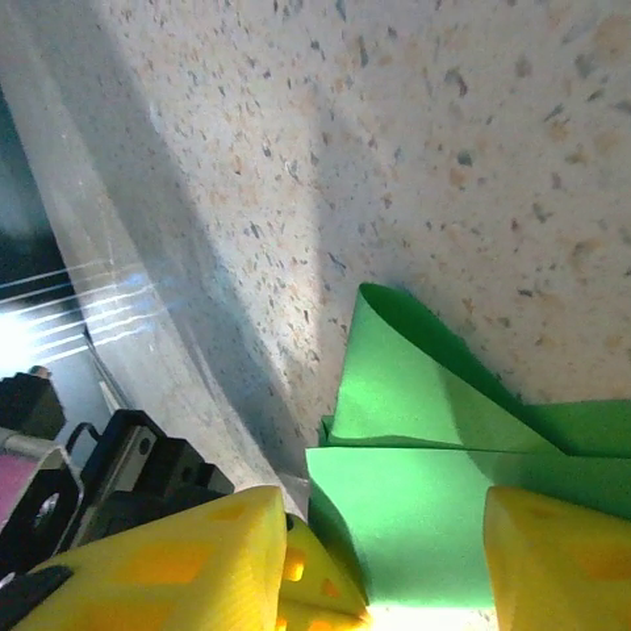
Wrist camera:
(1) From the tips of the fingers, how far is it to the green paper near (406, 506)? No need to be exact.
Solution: 3 cm
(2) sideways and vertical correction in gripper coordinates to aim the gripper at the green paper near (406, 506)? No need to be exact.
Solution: 1 cm right, 2 cm down
